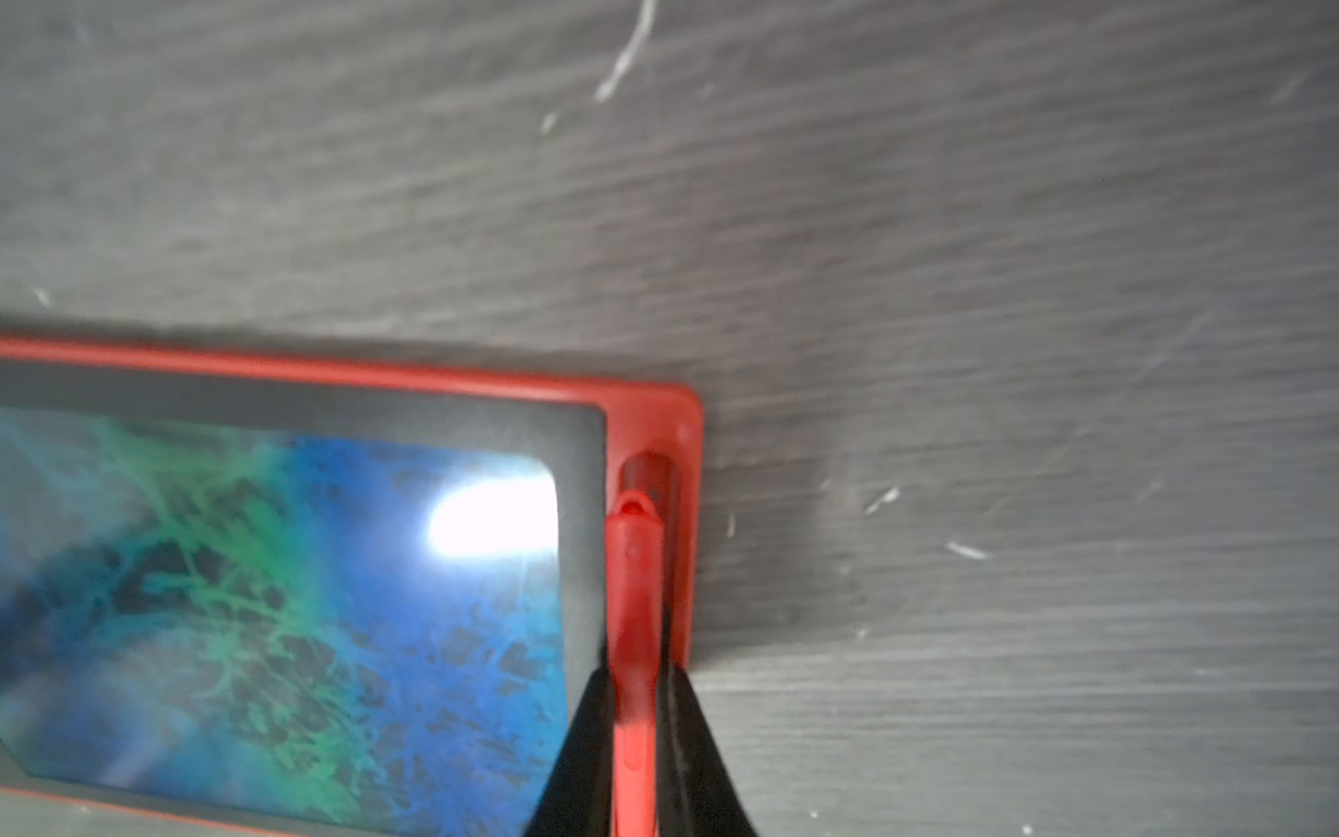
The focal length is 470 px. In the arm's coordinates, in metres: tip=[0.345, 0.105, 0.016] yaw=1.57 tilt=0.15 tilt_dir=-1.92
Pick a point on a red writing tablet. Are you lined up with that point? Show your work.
Red writing tablet: pixel (289, 366)
Spot straight below the gripper: (657, 687)
Gap right in the picture ≈ -0.061 m
Gap up in the picture ≈ 0.061 m
Picture right, in the arm's axes = (cos(yaw), sin(yaw)) = (cos(1.57), sin(1.57)) = (0.001, 1.000)
Picture up, in the arm's axes = (-sin(yaw), cos(yaw)) = (-1.000, 0.001)
Move = gap right × picture right + gap up × picture up = -0.061 × (0.001, 1.000) + 0.061 × (-1.000, 0.001) = (-0.061, -0.061) m
New position = tip + move = (0.345, 0.105) + (-0.061, -0.061) = (0.284, 0.044) m
Distance to move = √((-0.061)² + (-0.061)²) = 0.086 m
Lined up (within 0.02 m)? 0.086 ≥ 0.02, so no
